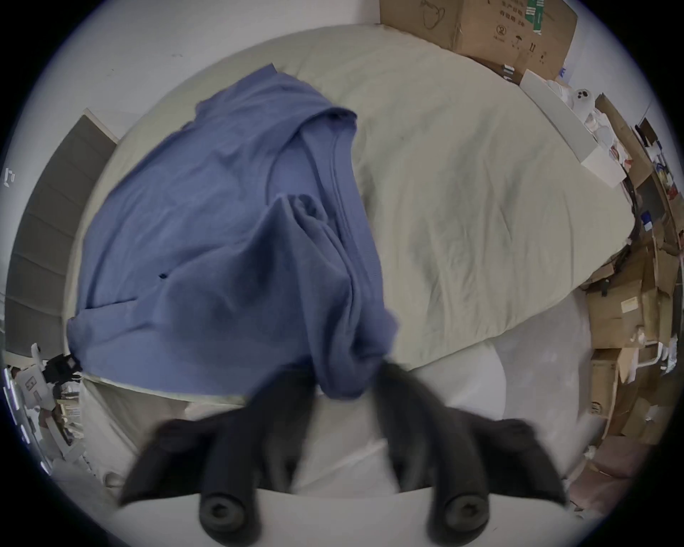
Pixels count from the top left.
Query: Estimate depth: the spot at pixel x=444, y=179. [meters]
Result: 0.146 meters, roughly.
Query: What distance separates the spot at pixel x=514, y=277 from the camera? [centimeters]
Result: Around 12.2 centimeters.
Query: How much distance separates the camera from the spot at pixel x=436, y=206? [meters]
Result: I'd say 0.140 meters.
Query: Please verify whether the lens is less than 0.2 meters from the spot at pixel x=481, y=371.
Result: Yes
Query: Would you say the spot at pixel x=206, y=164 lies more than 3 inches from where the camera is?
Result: Yes
